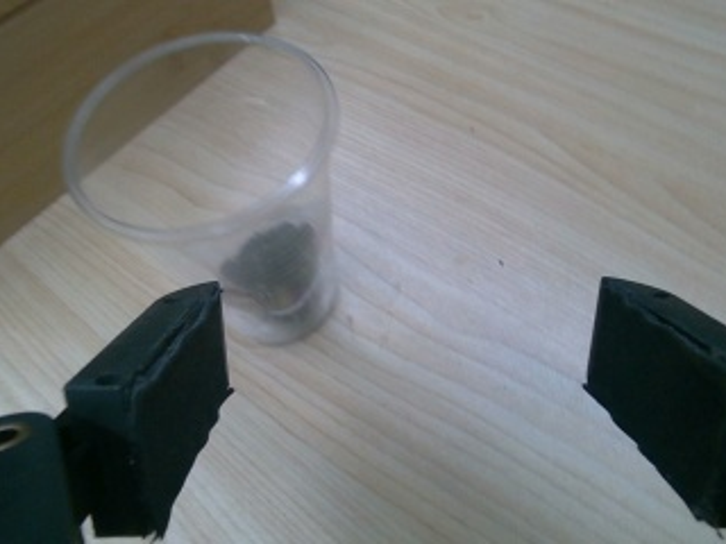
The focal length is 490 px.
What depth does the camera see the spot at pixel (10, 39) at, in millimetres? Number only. 189
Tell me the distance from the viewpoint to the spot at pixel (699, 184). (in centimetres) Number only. 21.9
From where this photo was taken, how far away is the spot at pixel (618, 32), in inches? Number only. 10.7
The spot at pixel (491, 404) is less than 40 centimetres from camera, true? Yes
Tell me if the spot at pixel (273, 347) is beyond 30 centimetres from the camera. No
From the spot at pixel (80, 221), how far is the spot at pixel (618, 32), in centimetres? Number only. 29.9
